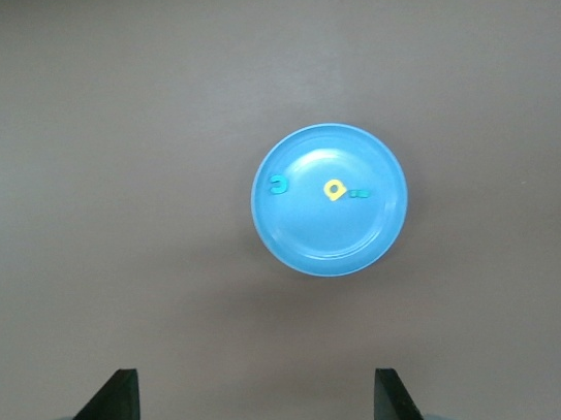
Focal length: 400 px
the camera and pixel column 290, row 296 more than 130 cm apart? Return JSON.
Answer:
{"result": false}
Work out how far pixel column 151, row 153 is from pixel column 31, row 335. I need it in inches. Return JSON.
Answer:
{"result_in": 12.9}
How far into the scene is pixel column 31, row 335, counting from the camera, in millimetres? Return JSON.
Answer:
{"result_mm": 578}
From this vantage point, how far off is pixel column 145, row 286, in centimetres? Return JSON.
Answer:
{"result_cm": 56.2}
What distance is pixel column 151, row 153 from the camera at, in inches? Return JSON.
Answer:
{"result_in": 21.0}
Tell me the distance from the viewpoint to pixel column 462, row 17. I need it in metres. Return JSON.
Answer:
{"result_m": 0.499}
